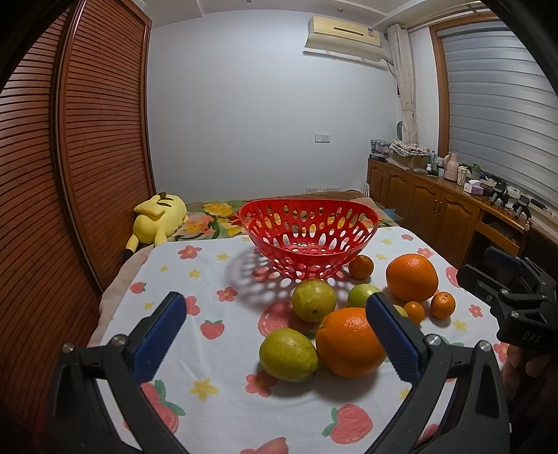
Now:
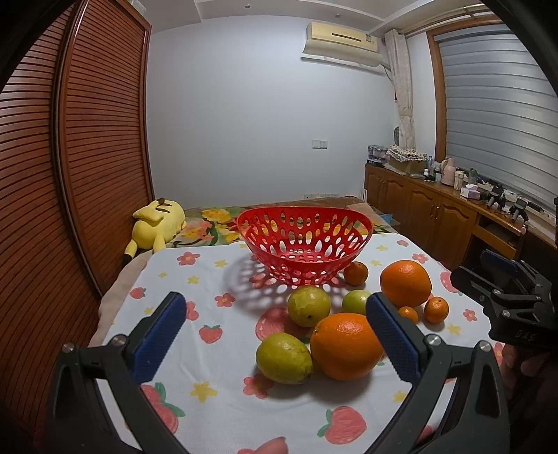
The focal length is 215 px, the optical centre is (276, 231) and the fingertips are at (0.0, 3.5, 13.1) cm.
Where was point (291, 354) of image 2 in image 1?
[296, 351]
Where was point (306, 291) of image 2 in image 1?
[310, 285]
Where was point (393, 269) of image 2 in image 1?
[399, 263]
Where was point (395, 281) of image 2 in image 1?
[402, 275]
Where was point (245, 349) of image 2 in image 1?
[247, 345]
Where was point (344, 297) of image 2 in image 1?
[350, 291]
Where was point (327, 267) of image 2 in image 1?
[332, 260]
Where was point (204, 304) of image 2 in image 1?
[205, 298]
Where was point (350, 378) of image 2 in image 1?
[356, 375]
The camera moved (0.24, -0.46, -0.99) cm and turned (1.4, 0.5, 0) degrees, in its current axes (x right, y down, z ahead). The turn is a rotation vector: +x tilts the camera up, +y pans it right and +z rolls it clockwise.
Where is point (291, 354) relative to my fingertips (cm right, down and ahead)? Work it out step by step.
In image 1: (296, 351)
Lens distortion: too large to triangulate
Depth: about 19.8 cm
Right of the camera: about 1.6 cm
Down from the camera: about 12.8 cm
Offset = (right, down, depth) - fingertips = (1.6, 12.8, 19.8) - (0.0, 3.5, 13.1) = (1.6, 9.3, 6.7) cm
Is that point where the fingertips would close? no
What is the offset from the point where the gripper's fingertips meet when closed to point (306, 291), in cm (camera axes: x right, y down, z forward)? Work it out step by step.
In image 1: (310, 285)
Lens distortion: small
Corrected for the turn = (310, 285) rotated by (-1.4, -0.5, 0) degrees = (308, 291)
Parallax in x = 308 - 306 = 2 px, too small to triangulate
Depth: about 28.4 cm
Right of the camera: about 4.0 cm
Down from the camera: about 8.1 cm
Offset = (right, down, depth) - fingertips = (4.0, 8.1, 28.4) - (0.0, 3.5, 13.1) = (4.0, 4.6, 15.3) cm
Is that point where the fingertips would close? no
